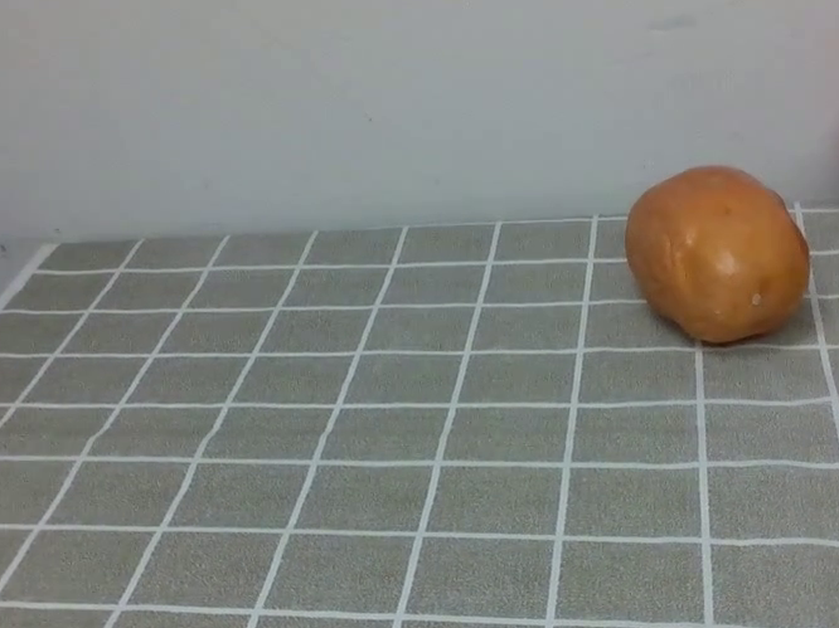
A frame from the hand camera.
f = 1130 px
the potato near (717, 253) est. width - 2.5 inches
